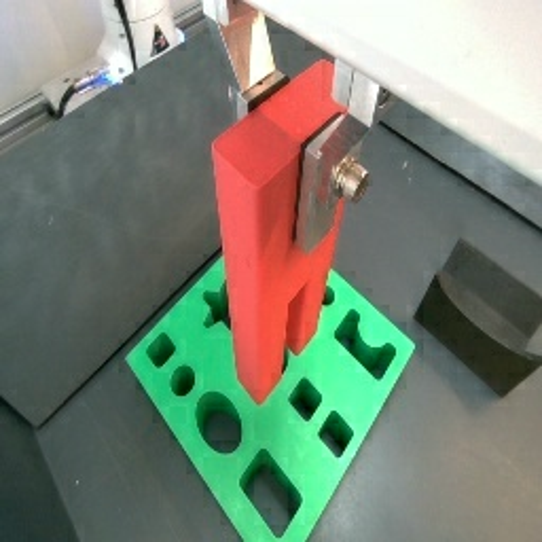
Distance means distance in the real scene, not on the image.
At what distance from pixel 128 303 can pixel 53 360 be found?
94 millimetres

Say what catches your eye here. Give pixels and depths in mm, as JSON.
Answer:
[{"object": "green board", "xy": [214, 413], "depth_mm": 385}, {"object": "small round screw", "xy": [350, 181], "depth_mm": 115}]

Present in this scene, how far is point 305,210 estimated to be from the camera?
0.129 meters

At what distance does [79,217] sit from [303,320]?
0.304 metres

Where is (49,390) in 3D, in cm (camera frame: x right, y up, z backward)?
(-25.0, -10.2, -38.2)

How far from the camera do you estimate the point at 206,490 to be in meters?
0.352

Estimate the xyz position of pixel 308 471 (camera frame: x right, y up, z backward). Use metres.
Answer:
(0.041, -0.140, -0.312)

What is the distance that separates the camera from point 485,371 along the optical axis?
387 mm

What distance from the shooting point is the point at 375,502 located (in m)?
0.343

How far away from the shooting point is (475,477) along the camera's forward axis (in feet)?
1.151

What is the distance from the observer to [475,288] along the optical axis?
440 millimetres

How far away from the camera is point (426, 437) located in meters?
0.370

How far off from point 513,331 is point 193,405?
0.400m

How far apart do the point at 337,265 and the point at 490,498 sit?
263mm

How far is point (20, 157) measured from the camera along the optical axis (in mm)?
361

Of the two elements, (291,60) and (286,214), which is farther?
(291,60)

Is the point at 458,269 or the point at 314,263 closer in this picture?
the point at 314,263

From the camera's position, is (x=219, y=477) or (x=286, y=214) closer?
(x=286, y=214)
